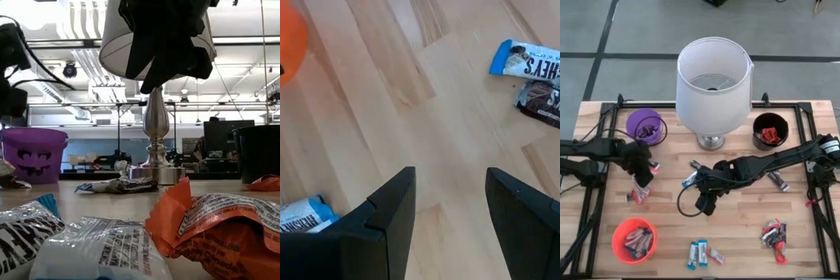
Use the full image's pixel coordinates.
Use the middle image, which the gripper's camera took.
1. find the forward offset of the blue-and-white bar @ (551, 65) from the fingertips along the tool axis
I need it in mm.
119mm.
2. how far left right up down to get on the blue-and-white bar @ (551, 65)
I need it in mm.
Right by 86mm, then up by 39mm.
